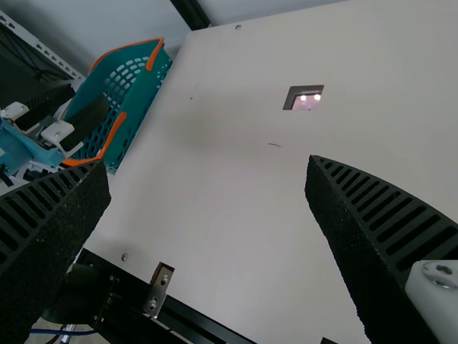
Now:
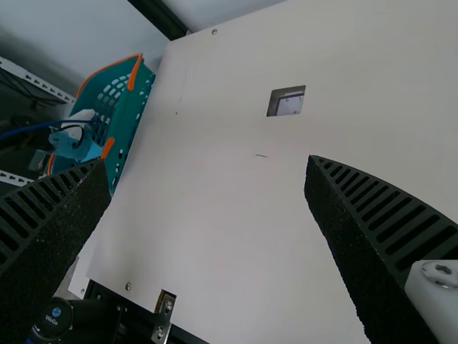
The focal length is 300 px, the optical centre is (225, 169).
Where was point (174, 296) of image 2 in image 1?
[172, 269]
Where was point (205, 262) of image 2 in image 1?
[207, 240]
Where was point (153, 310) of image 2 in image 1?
[148, 281]
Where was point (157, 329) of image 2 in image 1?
[151, 299]
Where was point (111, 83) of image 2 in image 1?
[125, 63]
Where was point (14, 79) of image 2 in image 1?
[21, 47]
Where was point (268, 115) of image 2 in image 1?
[284, 108]
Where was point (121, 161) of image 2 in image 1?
[129, 139]
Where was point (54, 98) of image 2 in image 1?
[59, 72]
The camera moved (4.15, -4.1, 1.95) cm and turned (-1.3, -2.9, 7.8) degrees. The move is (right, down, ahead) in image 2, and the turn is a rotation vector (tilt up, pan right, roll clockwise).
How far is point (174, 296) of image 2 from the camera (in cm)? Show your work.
In image 1: (172, 269)
Lens distortion: small
With the camera's turn undone = (172, 269) rotated by (1.3, 2.9, -7.8) degrees = (201, 266)
Disparity in y = 266 - 296 = -30 px
Pixels from centre = 266 - 169 = 97 px
Depth = (focal length * move down - pixels from centre * move ahead) / disparity = (300 * (-4.1) - 97 * 1.95) / (-30) = (-1230 - 189.15) / (-30) = -1419.15 / (-30) = 47.3 cm
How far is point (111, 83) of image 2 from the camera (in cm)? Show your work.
In image 1: (125, 63)
Lens distortion: small
With the camera's turn undone = (125, 63) rotated by (1.3, 2.9, -7.8) degrees = (127, 71)
Disparity in x = 127 - 111 = 16 px
Pixels from centre = 127 - 225 = -98 px
Depth = (focal length * move right - pixels from centre * move ahead) / disparity = (300 * 4.15 - (-98) * 1.95) / 16 = (1245 - (-191.1)) / 16 = 1436.1 / 16 = 89.8 cm
